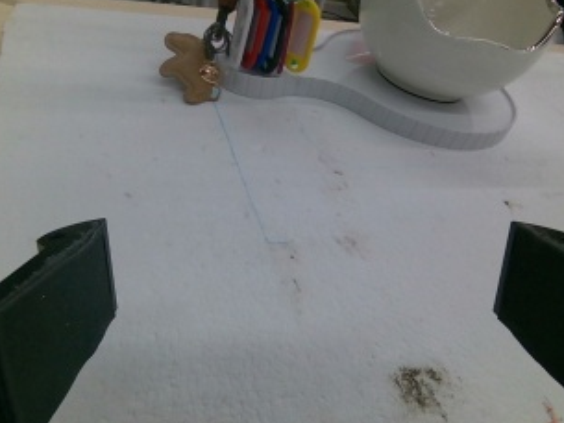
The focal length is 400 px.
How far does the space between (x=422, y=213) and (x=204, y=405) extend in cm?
16.3

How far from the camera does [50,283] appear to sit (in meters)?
0.065

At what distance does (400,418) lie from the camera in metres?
0.152

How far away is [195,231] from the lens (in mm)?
190

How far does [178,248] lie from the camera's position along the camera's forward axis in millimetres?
182

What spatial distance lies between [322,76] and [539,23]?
15.7 cm

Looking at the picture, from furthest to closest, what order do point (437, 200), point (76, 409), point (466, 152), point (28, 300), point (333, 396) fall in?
point (466, 152), point (437, 200), point (333, 396), point (76, 409), point (28, 300)

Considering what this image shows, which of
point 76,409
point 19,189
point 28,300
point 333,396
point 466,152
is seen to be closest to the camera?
point 28,300

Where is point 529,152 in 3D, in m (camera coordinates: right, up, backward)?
(0.195, 0.047, -0.323)

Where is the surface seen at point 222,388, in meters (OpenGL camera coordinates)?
(-0.022, -0.065, -0.144)

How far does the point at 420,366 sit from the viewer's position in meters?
0.170

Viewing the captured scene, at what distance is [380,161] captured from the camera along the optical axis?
0.873 ft

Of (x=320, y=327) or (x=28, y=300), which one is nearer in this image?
(x=28, y=300)

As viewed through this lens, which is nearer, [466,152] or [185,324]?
[185,324]

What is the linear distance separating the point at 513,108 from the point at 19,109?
366mm

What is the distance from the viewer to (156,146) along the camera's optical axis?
226 mm

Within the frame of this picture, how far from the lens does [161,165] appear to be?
21.6 cm

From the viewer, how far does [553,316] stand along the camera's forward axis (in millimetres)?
78

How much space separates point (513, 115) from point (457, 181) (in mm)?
112

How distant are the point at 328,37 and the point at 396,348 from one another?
11.15 inches

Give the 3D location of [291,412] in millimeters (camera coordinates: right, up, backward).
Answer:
(3, -73, -144)

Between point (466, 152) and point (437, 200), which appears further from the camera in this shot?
point (466, 152)

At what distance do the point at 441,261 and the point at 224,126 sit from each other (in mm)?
150
